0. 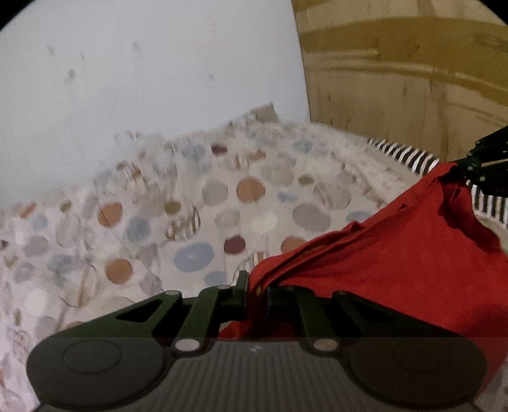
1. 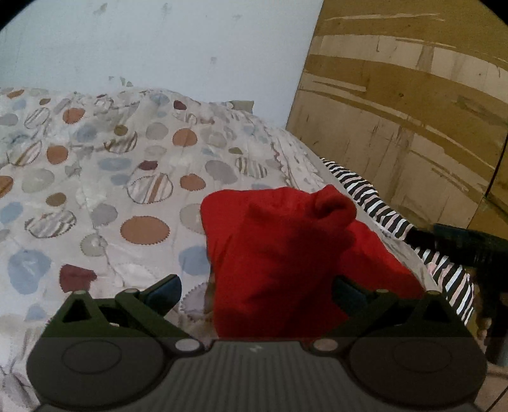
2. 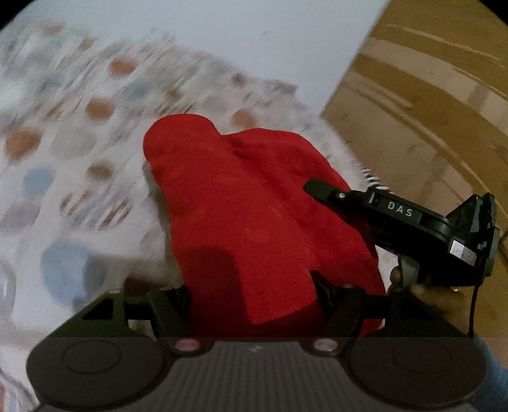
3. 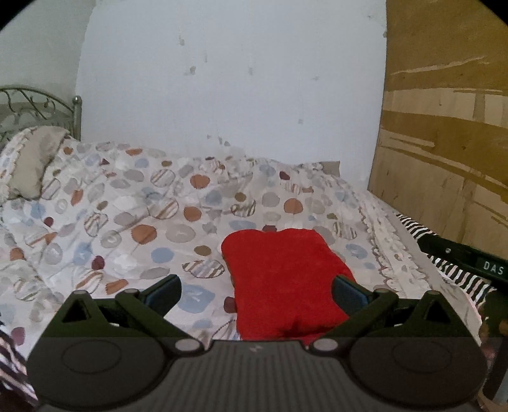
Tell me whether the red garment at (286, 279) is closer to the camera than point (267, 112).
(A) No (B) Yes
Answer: B
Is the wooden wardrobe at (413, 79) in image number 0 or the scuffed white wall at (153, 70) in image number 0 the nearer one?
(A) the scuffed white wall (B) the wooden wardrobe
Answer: B
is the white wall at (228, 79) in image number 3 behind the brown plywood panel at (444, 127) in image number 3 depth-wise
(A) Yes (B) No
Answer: A
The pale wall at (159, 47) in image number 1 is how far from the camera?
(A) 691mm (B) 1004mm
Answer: B
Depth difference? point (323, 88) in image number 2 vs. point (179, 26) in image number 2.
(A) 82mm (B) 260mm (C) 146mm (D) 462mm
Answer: D
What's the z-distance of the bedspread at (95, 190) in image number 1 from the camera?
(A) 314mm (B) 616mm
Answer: A
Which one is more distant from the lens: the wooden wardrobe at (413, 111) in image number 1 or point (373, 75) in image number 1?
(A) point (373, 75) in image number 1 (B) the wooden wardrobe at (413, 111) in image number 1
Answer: A
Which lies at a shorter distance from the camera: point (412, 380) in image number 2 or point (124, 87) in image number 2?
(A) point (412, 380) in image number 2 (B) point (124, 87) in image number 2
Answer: A
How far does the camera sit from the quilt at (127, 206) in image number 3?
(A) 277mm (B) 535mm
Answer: B
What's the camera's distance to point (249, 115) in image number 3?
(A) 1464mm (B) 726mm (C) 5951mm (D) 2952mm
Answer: A
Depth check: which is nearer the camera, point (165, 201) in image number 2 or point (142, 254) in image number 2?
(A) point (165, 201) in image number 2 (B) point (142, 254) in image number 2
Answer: B
